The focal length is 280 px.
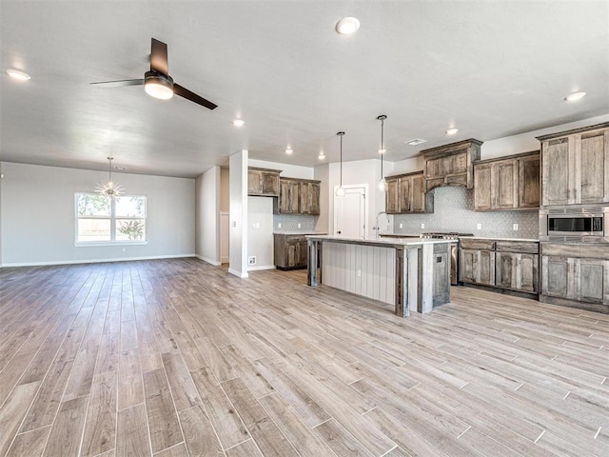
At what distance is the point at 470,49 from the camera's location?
2.56 meters

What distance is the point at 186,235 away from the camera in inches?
395

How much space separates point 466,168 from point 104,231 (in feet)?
32.8

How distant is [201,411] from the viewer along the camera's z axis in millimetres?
1803

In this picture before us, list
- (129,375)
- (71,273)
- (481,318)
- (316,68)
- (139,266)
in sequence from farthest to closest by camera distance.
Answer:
1. (139,266)
2. (71,273)
3. (481,318)
4. (316,68)
5. (129,375)

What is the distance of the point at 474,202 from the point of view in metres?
5.46

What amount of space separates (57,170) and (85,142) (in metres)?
3.73

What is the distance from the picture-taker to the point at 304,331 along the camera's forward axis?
3.12 m

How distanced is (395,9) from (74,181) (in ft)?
31.6

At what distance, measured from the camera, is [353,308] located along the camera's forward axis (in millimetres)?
3941

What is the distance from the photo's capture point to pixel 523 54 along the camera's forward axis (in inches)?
104

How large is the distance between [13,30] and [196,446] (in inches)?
135

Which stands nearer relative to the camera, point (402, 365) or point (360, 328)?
point (402, 365)

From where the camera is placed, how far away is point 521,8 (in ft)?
6.84

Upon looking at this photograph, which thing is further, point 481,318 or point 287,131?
point 287,131

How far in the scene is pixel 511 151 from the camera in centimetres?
516

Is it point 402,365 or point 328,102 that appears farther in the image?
point 328,102

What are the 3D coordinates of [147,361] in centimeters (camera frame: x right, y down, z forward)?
(-137, 116, 247)

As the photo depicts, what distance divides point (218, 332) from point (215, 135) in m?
3.58

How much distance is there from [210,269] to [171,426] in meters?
5.85

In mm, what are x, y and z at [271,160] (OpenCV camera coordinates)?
(-853, -1768, 7324)

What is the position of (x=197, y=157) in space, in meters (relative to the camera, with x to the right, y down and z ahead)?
(-2.61, -1.73, 6.87)

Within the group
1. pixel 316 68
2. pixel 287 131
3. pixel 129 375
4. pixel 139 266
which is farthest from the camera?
pixel 139 266
